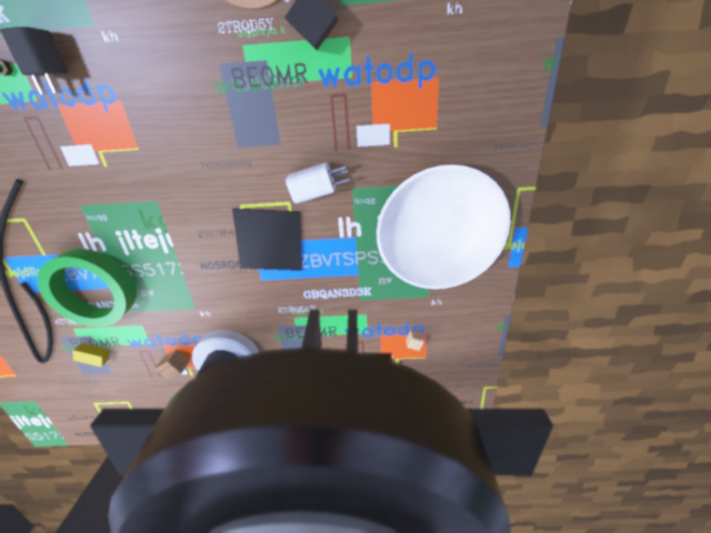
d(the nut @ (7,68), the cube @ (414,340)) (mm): 520
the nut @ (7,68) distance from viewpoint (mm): 313
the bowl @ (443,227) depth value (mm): 388
